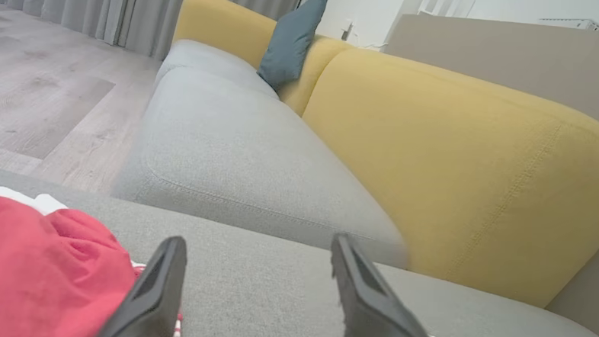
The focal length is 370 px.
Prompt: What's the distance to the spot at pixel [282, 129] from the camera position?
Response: 40.8 inches.

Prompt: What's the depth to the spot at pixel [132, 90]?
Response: 86.3 inches.

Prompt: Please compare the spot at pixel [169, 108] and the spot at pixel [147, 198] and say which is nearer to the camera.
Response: The spot at pixel [147, 198].

